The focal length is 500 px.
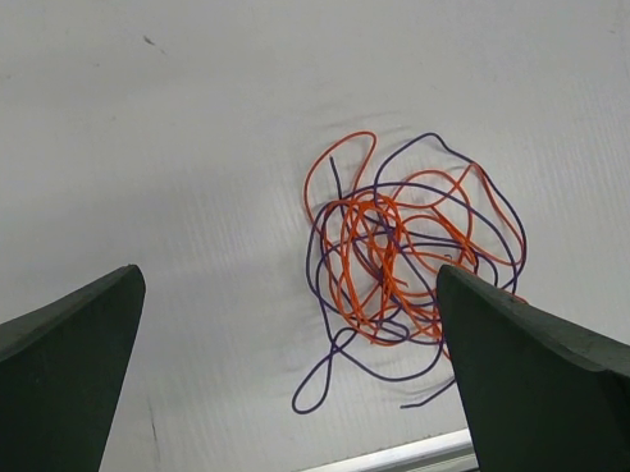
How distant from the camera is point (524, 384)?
9.6cm

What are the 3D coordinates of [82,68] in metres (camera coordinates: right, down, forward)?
(-0.139, -0.099, 0.282)

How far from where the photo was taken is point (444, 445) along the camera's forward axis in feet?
1.044

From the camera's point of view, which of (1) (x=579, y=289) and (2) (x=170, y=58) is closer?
(2) (x=170, y=58)

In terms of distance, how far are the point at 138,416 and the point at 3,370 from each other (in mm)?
236

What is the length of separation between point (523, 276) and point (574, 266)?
0.115 feet

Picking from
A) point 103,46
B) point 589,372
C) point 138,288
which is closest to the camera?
point 589,372

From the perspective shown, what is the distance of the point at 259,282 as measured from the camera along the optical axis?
297mm

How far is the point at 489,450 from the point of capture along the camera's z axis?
11.4 centimetres

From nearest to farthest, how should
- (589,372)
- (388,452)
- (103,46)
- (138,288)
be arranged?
(589,372) < (138,288) < (103,46) < (388,452)

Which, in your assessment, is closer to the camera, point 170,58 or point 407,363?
point 170,58

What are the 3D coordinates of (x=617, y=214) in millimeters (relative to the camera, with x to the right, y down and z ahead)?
(192, -14, 327)

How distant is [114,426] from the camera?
0.942ft

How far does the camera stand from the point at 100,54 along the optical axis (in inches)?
11.14

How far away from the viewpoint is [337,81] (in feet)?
0.990

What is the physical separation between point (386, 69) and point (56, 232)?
220 mm

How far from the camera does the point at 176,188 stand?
28.9 centimetres

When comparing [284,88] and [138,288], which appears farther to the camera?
[284,88]

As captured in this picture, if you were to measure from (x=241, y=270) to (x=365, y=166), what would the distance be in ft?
0.321

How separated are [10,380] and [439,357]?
27.2 centimetres

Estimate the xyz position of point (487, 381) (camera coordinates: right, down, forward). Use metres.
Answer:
(0.038, 0.033, 0.115)

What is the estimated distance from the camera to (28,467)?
0.278 feet
